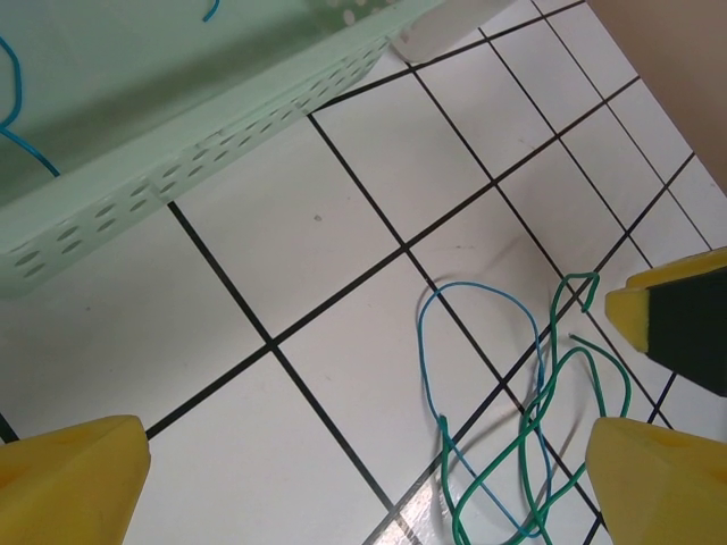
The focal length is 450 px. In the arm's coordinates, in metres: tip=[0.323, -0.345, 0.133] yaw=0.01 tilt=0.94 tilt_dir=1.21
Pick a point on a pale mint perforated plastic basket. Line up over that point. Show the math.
Pale mint perforated plastic basket: at (148, 95)
Where the gripper would land: (241, 449)
Offset right in the image: about -0.065 m
Offset up in the image: about 0.165 m
Image right, in the arm's axes = (cos(yaw), sin(yaw)) = (cos(0.01), sin(0.01)) = (1.000, 0.010)
Image up, in the arm's axes = (-sin(yaw), cos(yaw)) = (-0.010, 1.000)
Move = offset right * image right + offset up * image up = -0.065 * (1.000, 0.010) + 0.165 * (-0.010, 1.000) = (-0.067, 0.164) m
New position = tip + move = (0.323, -0.345) + (-0.067, 0.164) = (0.256, -0.181) m
Length of the move = sqrt((-0.067)^2 + 0.164^2) = 0.177 m
Lined up before moving (within 0.02 m)? 0.177 >= 0.02, so no
